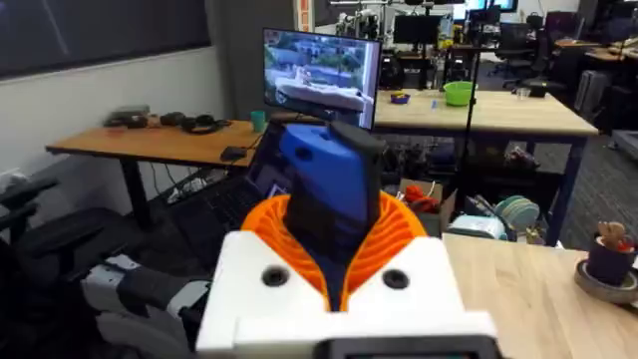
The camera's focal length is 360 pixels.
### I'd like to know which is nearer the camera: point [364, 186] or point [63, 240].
point [364, 186]

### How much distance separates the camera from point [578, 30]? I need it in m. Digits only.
5.086

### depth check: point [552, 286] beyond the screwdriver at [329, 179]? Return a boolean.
true

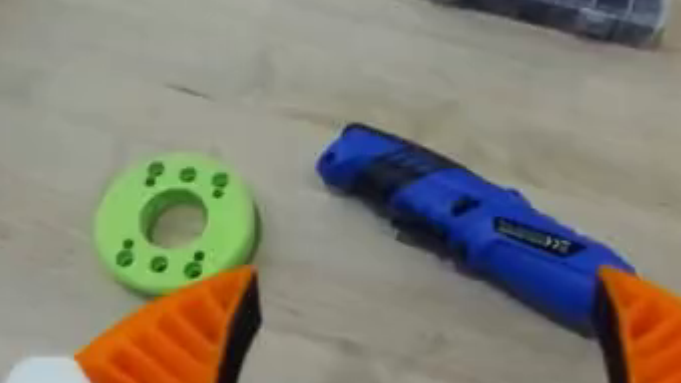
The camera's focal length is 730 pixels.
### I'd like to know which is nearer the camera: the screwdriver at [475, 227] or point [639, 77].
screwdriver at [475, 227]

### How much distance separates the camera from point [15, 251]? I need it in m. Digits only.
0.471

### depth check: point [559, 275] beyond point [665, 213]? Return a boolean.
false

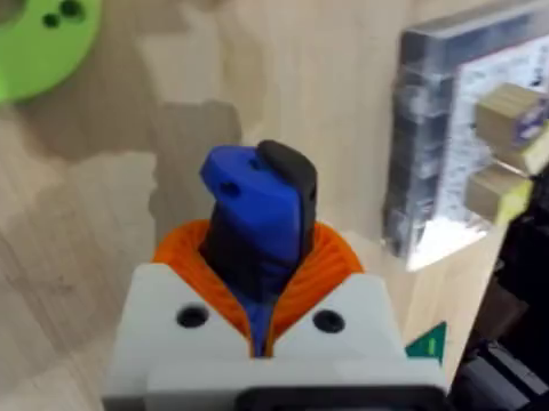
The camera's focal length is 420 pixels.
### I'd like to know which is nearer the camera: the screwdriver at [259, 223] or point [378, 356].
point [378, 356]

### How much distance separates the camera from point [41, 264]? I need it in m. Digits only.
0.232

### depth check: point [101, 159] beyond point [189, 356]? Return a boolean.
true

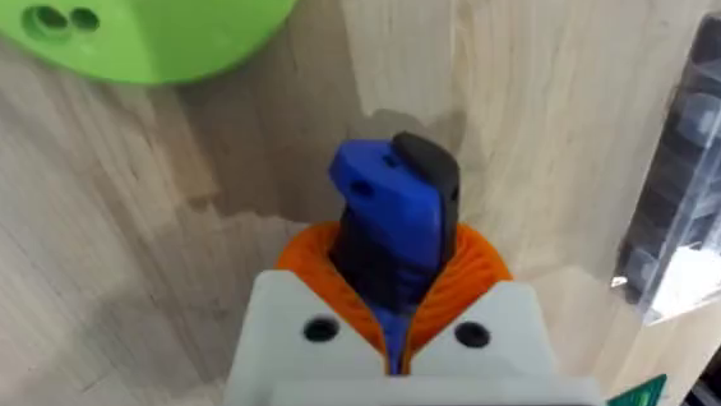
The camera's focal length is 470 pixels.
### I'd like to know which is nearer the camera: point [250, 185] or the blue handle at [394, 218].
blue handle at [394, 218]

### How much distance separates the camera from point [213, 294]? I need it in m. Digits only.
0.224

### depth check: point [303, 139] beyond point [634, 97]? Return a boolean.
false

